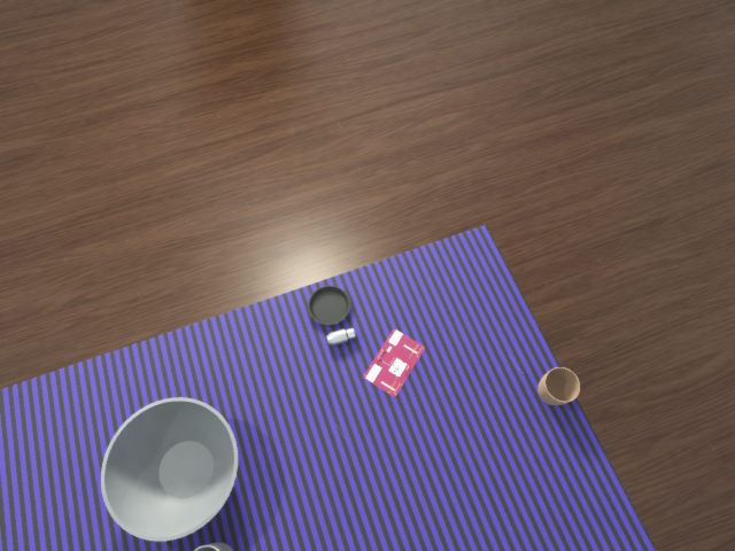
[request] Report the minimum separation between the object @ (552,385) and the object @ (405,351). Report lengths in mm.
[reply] About 167 mm.
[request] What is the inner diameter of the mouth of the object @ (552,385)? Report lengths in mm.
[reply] About 45 mm.
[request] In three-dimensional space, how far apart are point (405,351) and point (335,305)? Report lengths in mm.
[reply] About 126 mm.
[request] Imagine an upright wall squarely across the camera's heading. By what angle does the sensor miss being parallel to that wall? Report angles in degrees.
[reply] About 67 degrees.
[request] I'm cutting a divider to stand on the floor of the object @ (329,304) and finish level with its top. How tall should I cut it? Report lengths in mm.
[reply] About 8 mm.
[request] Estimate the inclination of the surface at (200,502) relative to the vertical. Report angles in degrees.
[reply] About 44 degrees.
